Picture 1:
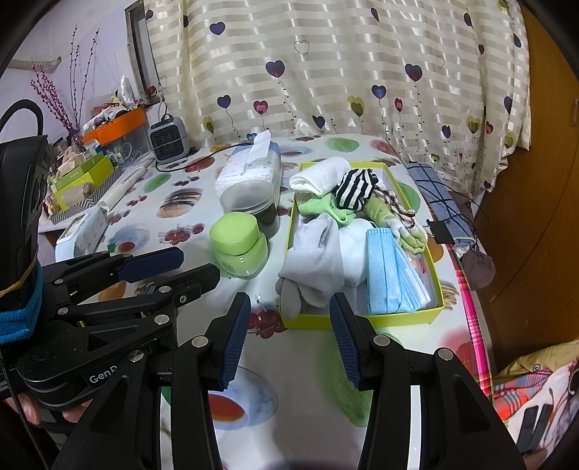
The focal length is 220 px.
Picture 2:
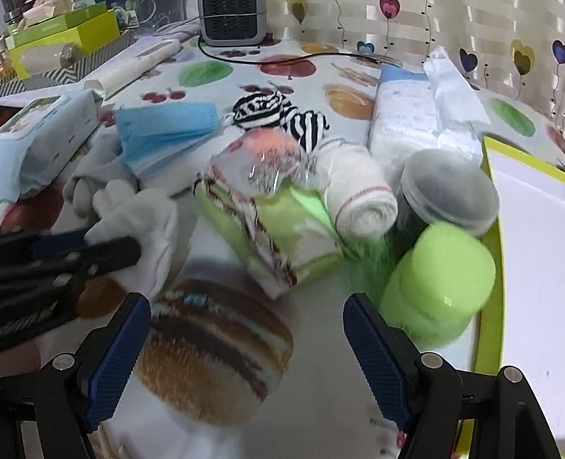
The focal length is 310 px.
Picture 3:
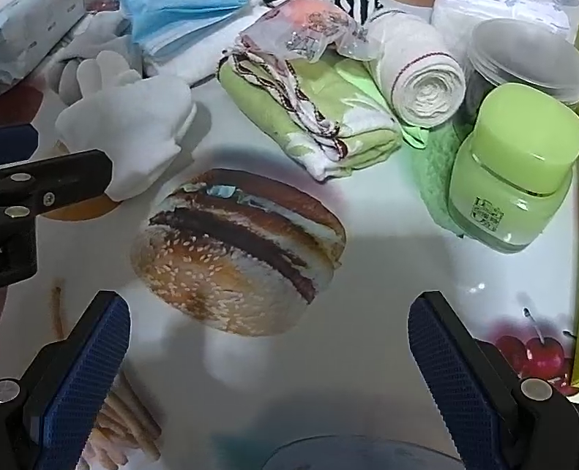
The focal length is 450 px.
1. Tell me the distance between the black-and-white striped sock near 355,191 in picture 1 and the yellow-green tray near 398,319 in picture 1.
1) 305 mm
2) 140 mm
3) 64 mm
2) 140 mm
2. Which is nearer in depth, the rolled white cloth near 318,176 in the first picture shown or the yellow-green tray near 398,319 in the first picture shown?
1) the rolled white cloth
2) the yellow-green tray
2) the yellow-green tray
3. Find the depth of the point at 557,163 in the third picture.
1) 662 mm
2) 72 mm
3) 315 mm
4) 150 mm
4) 150 mm
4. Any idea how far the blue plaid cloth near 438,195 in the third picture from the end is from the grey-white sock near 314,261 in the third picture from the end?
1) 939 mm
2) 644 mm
2) 644 mm
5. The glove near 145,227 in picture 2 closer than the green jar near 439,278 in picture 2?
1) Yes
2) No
2) No
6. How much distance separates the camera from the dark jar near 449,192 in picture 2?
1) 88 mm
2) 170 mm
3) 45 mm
2) 170 mm
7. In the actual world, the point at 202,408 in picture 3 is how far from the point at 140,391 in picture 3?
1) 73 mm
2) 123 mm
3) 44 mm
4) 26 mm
4) 26 mm
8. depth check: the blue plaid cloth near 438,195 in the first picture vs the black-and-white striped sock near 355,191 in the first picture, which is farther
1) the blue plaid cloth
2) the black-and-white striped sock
1) the blue plaid cloth
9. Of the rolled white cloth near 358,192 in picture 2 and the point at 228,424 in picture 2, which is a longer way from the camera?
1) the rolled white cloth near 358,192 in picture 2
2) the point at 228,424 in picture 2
1) the rolled white cloth near 358,192 in picture 2
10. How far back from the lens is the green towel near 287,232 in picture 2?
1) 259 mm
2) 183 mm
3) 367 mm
2) 183 mm
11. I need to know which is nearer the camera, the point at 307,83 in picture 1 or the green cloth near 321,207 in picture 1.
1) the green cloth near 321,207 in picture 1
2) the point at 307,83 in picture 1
1) the green cloth near 321,207 in picture 1
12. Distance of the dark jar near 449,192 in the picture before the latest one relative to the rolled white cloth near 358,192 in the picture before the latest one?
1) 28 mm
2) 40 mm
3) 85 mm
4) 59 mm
4) 59 mm
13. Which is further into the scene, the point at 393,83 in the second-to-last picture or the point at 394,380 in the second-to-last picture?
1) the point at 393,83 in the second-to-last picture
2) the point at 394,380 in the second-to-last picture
1) the point at 393,83 in the second-to-last picture
